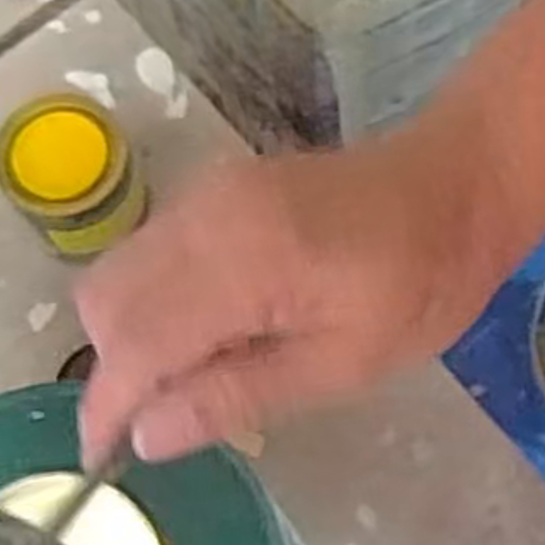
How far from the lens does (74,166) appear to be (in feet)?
2.208

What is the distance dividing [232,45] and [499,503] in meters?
0.481

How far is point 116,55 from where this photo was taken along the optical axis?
0.778 metres

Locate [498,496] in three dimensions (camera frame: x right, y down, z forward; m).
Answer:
(0.126, 0.125, 0.661)

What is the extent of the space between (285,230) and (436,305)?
5.3cm

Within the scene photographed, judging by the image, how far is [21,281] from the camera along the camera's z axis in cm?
72.7

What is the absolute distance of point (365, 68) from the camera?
2.997ft

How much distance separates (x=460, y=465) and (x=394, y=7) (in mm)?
349

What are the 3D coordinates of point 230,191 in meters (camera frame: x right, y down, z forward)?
(-0.012, -0.023, 0.341)

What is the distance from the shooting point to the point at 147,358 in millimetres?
339

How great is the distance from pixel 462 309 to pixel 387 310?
0.090ft

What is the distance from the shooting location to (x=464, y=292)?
358mm

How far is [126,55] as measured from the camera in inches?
30.66

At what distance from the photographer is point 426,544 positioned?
0.656 metres

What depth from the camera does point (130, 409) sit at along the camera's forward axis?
34.6 centimetres

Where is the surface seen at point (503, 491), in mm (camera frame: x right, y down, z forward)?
(129, 123, 662)
